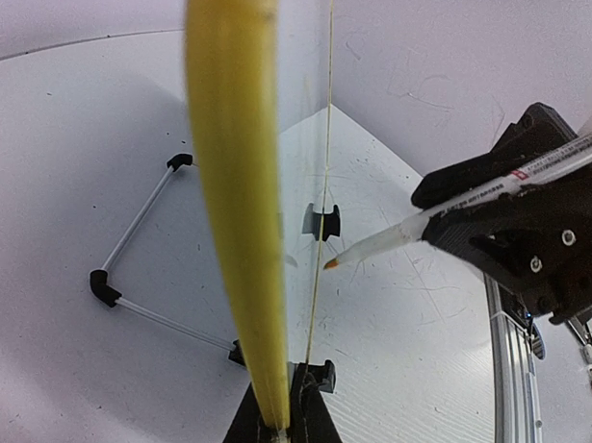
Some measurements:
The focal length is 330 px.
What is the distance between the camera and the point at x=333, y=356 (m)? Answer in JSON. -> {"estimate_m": 0.247}
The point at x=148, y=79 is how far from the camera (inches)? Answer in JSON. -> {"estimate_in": 14.7}
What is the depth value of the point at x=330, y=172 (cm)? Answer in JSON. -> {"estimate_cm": 44.2}
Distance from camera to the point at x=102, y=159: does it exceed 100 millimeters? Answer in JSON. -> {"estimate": true}
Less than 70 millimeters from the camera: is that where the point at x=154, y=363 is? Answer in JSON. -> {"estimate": false}
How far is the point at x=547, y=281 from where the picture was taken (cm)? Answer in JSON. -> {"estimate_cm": 12.3}
